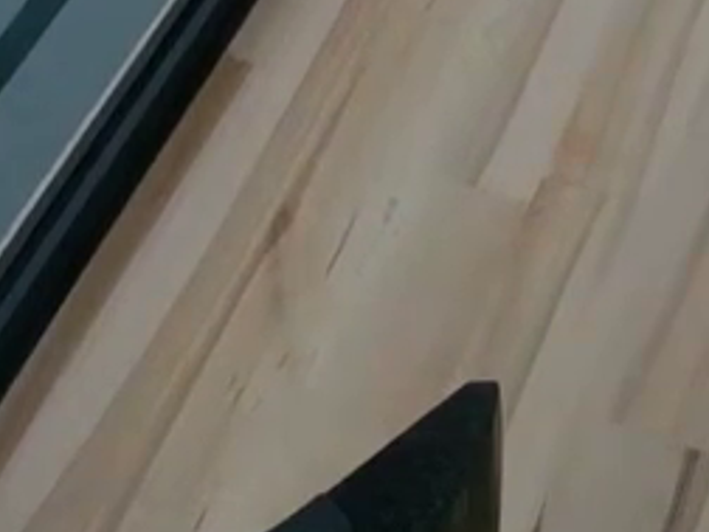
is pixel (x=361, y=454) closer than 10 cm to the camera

Nope.

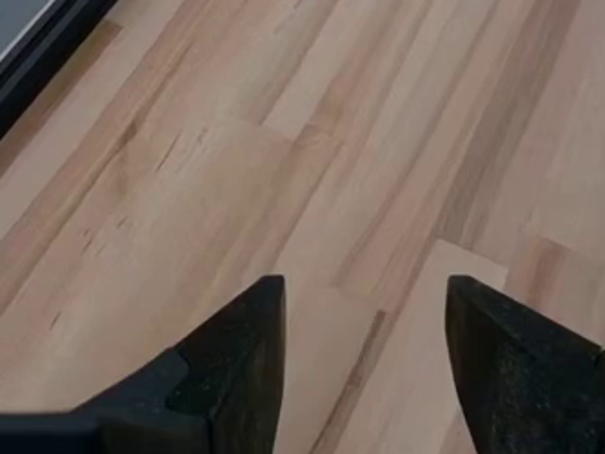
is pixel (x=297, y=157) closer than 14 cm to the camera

Nope.

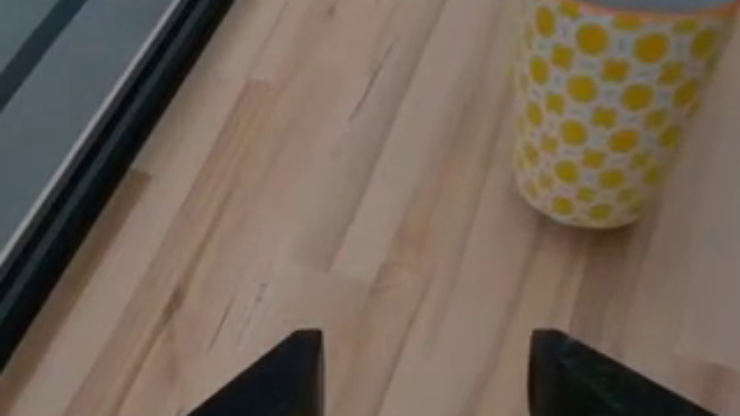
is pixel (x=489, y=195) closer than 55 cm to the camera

Yep.

